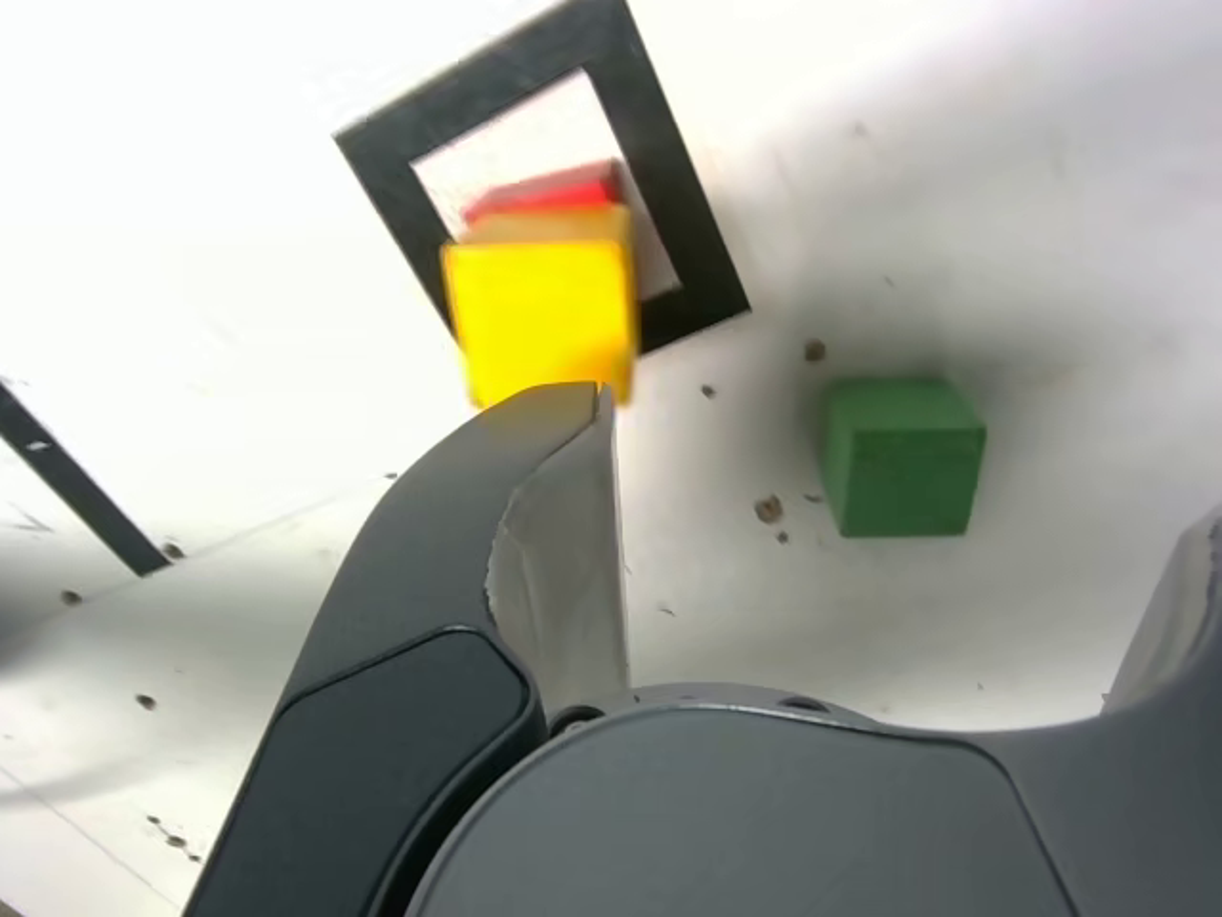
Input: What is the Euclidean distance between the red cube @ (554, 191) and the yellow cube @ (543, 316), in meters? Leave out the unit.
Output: 0.050
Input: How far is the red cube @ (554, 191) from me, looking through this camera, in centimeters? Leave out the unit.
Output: 19.9
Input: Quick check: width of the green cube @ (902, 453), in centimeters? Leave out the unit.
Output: 5.3
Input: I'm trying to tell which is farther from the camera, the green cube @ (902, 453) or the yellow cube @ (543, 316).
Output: green cube
